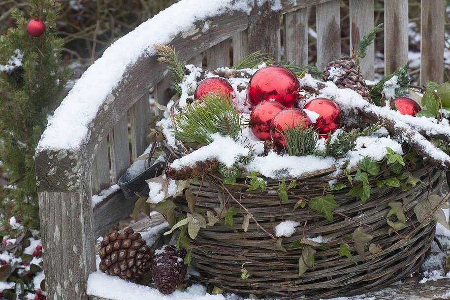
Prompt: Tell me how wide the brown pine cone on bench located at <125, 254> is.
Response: approximately 0.08 m

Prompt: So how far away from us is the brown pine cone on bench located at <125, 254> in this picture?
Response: approximately 1.35 m

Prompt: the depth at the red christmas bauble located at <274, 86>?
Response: approximately 1.29 m

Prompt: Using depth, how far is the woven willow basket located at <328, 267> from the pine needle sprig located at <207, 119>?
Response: approximately 0.29 m

